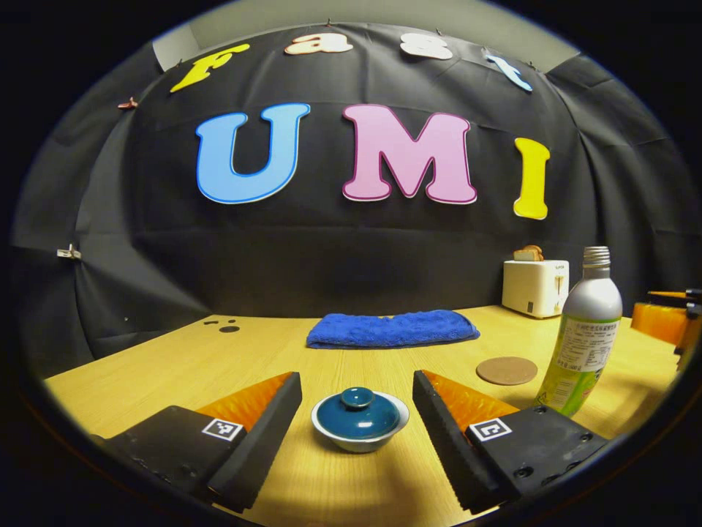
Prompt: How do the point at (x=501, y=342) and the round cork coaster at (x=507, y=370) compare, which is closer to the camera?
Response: round cork coaster at (x=507, y=370)

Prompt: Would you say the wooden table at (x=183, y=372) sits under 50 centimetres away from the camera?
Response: yes

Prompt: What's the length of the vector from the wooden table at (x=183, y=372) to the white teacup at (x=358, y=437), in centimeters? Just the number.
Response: 31.2

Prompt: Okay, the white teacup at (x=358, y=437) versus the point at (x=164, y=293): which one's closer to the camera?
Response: white teacup at (x=358, y=437)

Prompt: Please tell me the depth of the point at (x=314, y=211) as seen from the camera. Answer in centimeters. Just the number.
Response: 55.2

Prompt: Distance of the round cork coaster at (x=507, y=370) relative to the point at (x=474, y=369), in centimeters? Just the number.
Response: 5.4

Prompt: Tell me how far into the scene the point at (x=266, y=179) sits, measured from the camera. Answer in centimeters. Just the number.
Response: 51.8

